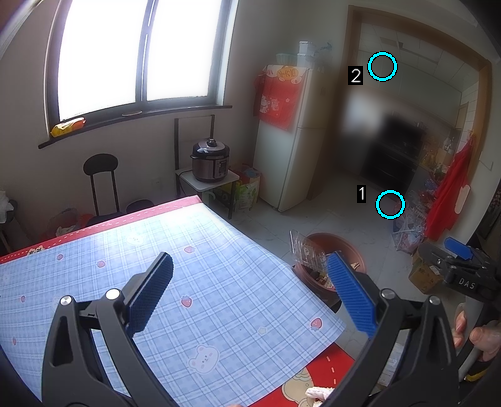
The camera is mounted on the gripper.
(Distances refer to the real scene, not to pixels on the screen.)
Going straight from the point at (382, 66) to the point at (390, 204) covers 2.4 meters.
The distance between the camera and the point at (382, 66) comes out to 2.1 meters.
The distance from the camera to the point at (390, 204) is 2.5 meters.
